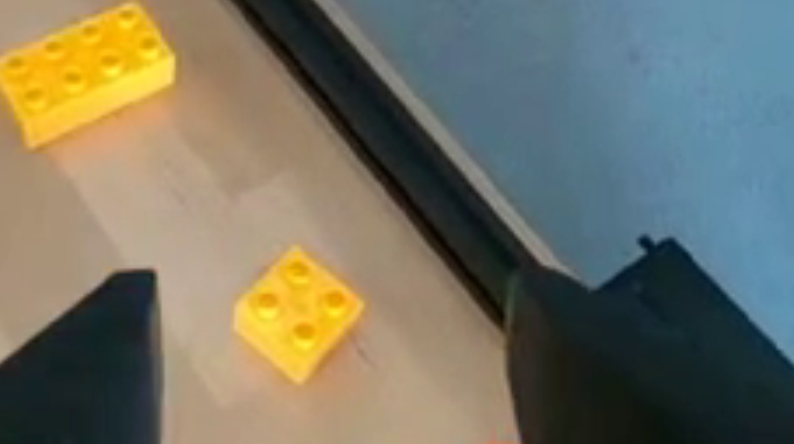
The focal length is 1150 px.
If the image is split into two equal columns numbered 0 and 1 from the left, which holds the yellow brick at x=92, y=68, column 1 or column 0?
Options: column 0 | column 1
column 0

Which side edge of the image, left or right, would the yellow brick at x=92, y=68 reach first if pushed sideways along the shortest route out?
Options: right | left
left

